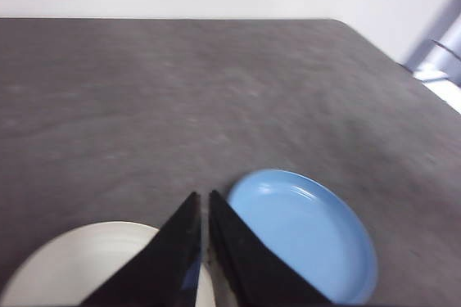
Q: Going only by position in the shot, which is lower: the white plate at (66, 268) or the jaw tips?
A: The white plate at (66, 268) is lower in the shot.
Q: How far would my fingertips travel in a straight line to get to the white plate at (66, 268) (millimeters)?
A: Distance is 321 mm.
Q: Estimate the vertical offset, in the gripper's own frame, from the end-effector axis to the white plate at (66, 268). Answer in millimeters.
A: Move the gripper 211 mm down.
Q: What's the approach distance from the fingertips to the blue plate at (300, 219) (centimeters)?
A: Roughly 32.6 cm ahead of the tips.
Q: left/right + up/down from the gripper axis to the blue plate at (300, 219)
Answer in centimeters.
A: It's 13.0 cm to the right and 24.8 cm down.
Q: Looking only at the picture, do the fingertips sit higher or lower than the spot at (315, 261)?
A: The fingertips are higher in the picture.
